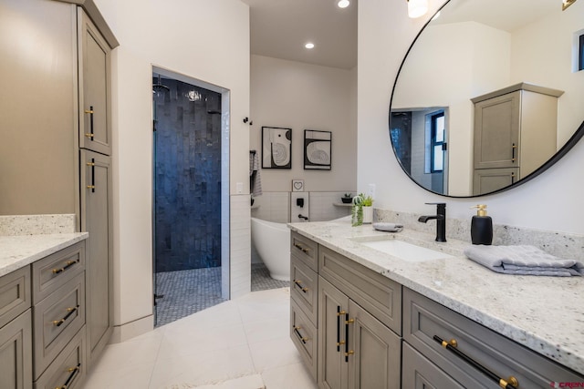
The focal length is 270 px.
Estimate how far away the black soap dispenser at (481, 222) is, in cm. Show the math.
Edge pixels: (481, 204), (481, 244)
Real span ≈ 16.9 cm
Span in the image = 244 - 204 = 40 px
Distance = focal length * real span / span in the image = 270 * 16.9 / 40 = 114.1 cm
